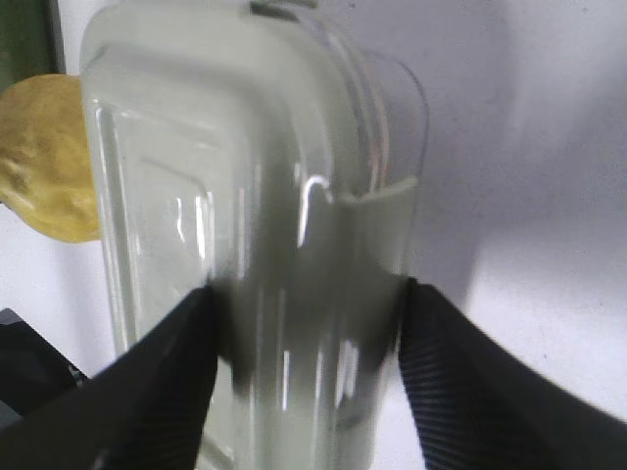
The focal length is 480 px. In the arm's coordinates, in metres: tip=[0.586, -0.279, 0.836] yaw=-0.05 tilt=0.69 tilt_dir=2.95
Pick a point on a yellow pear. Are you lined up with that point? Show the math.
Yellow pear: pixel (46, 183)
Going straight down, the gripper lands at: (405, 253)
Offset right in the image ≈ -0.132 m
Offset up in the image ≈ 0.013 m
Image right, in the arm's axes = (cos(yaw), sin(yaw)) = (cos(-0.05), sin(-0.05)) = (0.999, -0.050)
Image up, in the arm's axes = (-sin(yaw), cos(yaw)) = (0.050, 0.999)
Move = offset right * image right + offset up * image up = -0.132 * (0.999, -0.050) + 0.013 * (0.050, 0.999) = (-0.131, 0.020) m
Goal = tip + move = (0.586, -0.279) + (-0.131, 0.020) = (0.455, -0.259) m
Length of the move = sqrt((-0.131)^2 + 0.020^2) = 0.133 m
Lined up (within 0.02 m)? 0.133 >= 0.02, so no
